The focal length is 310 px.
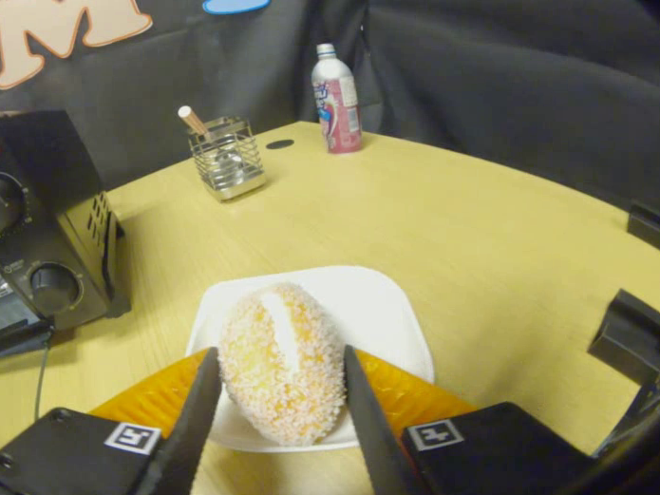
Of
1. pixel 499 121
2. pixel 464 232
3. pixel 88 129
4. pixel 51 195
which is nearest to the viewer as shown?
pixel 51 195

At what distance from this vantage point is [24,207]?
11.7cm

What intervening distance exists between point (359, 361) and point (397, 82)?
900 mm

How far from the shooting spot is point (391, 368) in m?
0.124

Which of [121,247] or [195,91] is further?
[195,91]

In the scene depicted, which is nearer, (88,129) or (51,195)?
(51,195)

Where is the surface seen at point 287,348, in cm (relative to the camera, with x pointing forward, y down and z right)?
(11.6, 4.6, -1.6)

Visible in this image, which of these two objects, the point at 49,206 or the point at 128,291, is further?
the point at 128,291

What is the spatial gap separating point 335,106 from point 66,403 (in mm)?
510

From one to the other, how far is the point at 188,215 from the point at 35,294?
257 mm

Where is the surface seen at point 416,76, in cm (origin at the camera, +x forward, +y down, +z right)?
(71.3, -53.0, 25.9)

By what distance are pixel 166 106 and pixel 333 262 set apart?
0.550 meters

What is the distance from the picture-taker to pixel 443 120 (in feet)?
2.457

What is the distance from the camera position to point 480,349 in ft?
0.496

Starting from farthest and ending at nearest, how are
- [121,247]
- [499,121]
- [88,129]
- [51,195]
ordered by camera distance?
[499,121]
[88,129]
[121,247]
[51,195]

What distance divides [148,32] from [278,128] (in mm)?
413

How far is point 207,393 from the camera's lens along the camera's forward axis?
104 millimetres

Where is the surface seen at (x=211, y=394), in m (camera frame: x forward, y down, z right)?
(0.107, 0.070, -0.046)

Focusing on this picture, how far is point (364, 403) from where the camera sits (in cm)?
9.8

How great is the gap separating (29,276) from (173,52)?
586mm

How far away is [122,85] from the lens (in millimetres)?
432

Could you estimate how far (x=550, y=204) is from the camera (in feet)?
0.849

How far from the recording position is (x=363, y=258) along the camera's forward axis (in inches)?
9.55
